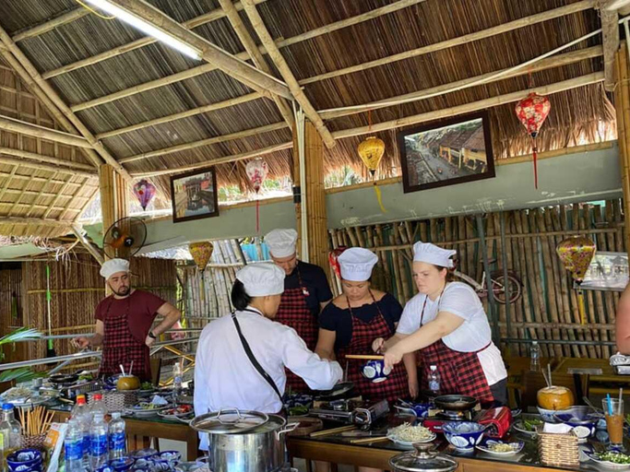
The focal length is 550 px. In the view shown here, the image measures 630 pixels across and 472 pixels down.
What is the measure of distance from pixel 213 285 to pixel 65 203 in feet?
9.55

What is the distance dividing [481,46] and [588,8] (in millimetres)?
867

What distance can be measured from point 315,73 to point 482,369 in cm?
357

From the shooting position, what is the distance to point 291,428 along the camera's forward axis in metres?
2.05

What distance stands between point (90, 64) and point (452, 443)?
5.70 metres

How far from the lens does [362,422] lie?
8.24 ft

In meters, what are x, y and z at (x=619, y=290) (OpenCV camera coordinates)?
(3.29, 0.59, 5.98)

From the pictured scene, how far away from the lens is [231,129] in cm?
639

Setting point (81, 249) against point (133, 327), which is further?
point (81, 249)

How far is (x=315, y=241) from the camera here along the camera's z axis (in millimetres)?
5484

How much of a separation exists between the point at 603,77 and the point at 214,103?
383 cm

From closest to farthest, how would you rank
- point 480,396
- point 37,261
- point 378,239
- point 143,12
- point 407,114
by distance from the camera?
point 480,396 < point 143,12 < point 407,114 < point 378,239 < point 37,261

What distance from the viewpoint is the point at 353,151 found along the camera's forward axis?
6.14 m

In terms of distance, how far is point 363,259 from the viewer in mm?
3447

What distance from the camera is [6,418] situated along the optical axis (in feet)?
7.03

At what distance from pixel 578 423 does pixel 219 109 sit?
16.3ft

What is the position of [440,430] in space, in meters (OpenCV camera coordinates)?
(0.53, 0.83, 2.34)

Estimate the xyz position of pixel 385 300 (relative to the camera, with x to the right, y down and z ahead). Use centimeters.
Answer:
(46, 42, 358)

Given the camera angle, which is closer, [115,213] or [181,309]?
[115,213]

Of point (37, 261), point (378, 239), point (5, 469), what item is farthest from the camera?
point (37, 261)

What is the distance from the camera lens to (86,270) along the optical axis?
10.2 meters

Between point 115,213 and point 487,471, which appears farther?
point 115,213

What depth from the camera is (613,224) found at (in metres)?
5.95
